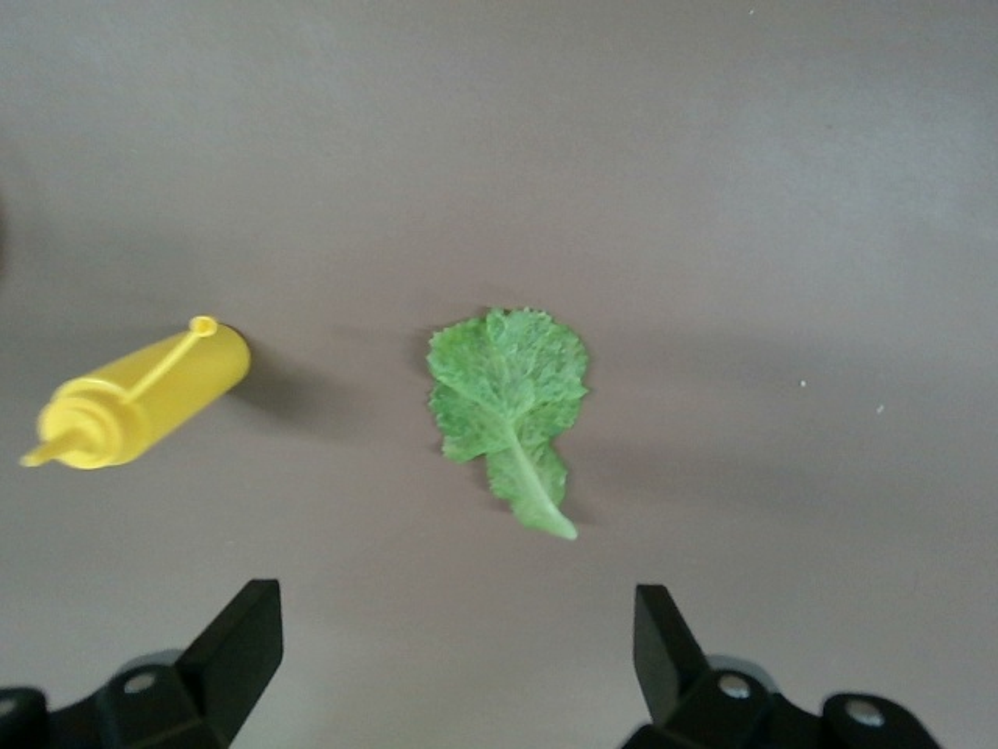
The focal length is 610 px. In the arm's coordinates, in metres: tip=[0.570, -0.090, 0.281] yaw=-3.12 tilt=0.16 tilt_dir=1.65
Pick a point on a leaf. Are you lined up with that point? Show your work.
Leaf: pixel (507, 370)
Going straight down, the gripper lands at: (479, 358)
Error right in the picture ≈ 0.020 m
Error up in the picture ≈ -0.008 m
Picture right, in the arm's axes = (cos(yaw), sin(yaw)) = (cos(-3.12), sin(-3.12)) = (-1.000, -0.022)
Picture up, in the arm's axes = (-sin(yaw), cos(yaw)) = (0.022, -1.000)
Move = error right · picture right + error up · picture up = 0.020 · (-1.000, -0.022) + (-0.008) · (0.022, -1.000) = (-0.020, 0.008) m
Target = tip + move = (0.570, -0.090) + (-0.020, 0.008) = (0.550, -0.082) m
Length of the move = √((-0.020)² + 0.008²) = 0.022 m
Lined up (within 0.02 m)? 0.022 ≥ 0.02, so no
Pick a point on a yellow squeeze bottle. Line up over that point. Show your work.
Yellow squeeze bottle: pixel (109, 414)
Going straight down, the gripper lands at: (479, 358)
Error right in the picture ≈ -0.174 m
Error up in the picture ≈ 0.008 m, after correcting for the viewing angle (in raw pixels, the point is below the landing spot)
Picture right, in the arm's axes = (cos(yaw), sin(yaw)) = (cos(-3.12), sin(-3.12)) = (-1.000, -0.022)
Picture up, in the arm's axes = (-sin(yaw), cos(yaw)) = (0.022, -1.000)
Move = error right · picture right + error up · picture up = -0.174 · (-1.000, -0.022) + 0.008 · (0.022, -1.000) = (0.174, -0.004) m
Target = tip + move = (0.570, -0.090) + (0.174, -0.004) = (0.744, -0.094) m
Length of the move = √(0.174² + (-0.004)²) = 0.174 m
Already lined up (within 0.02 m)? 0.174 ≥ 0.02, so no
